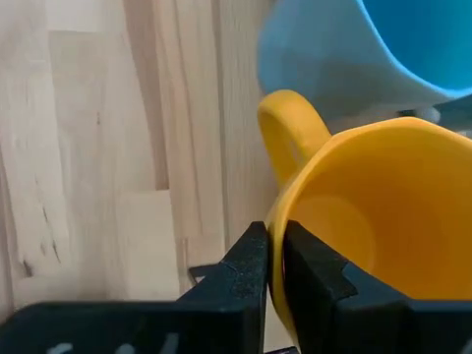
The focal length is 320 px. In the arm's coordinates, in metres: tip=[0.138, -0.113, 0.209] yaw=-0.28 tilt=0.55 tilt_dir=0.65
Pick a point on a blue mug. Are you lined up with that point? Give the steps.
Blue mug: pixel (369, 54)
Going straight down, the gripper lands at: (178, 212)
Offset right in the picture ≈ 0.033 m
Offset up in the picture ≈ 0.065 m
Picture right, in the arm's axes = (cos(yaw), sin(yaw)) = (cos(-0.28), sin(-0.28)) = (0.961, -0.276)
Picture up, in the arm's axes = (-sin(yaw), cos(yaw)) = (0.276, 0.961)
Move = offset right × picture right + offset up × picture up = 0.033 × (0.961, -0.276) + 0.065 × (0.276, 0.961) = (0.050, 0.053) m
New position = tip + move = (0.138, -0.113) + (0.050, 0.053) = (0.188, -0.060) m
Length of the move = √(0.050² + 0.053²) = 0.073 m
Lined up (within 0.02 m)? 0.073 ≥ 0.02, so no
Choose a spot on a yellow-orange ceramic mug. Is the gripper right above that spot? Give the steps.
Yellow-orange ceramic mug: pixel (399, 191)
Going straight down, the gripper lands at: (178, 212)
Offset right in the picture ≈ 0.054 m
Offset up in the picture ≈ 0.015 m
Picture right, in the arm's axes = (cos(yaw), sin(yaw)) = (cos(-0.28), sin(-0.28)) = (0.961, -0.276)
Picture up, in the arm's axes = (-sin(yaw), cos(yaw)) = (0.276, 0.961)
Move = offset right × picture right + offset up × picture up = 0.054 × (0.961, -0.276) + 0.015 × (0.276, 0.961) = (0.056, 0.000) m
New position = tip + move = (0.138, -0.113) + (0.056, 0.000) = (0.194, -0.113) m
Length of the move = √(0.056² + 0.000²) = 0.056 m
Lined up (within 0.02 m)? 0.056 ≥ 0.02, so no
